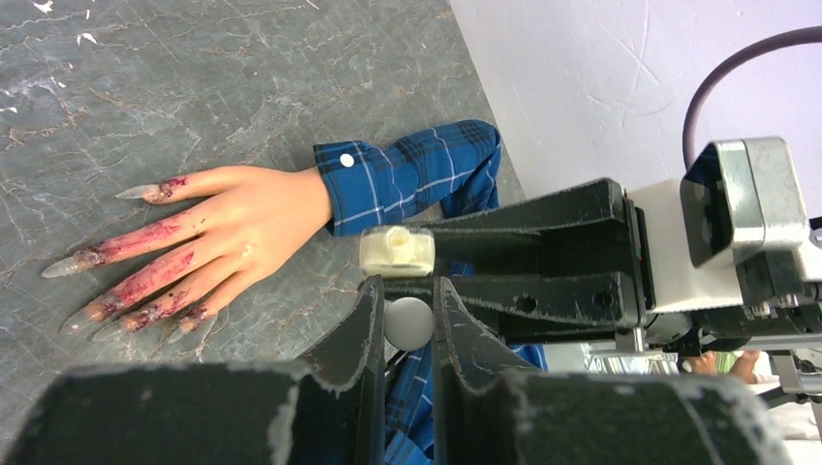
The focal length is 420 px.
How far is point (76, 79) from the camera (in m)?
0.27
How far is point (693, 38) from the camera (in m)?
0.60
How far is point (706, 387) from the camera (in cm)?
3.4
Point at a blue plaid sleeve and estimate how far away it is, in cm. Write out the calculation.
Pixel: (437, 167)
Edges: (406, 137), (419, 212)
Span in the image = sqrt((419 - 406)^2 + (212 - 137)^2) = 76 px
Actual span ≈ 8.5 cm
Distance from the camera = focal length * actual span / span in the image = 420 * 8.5 / 76 = 47.0 cm
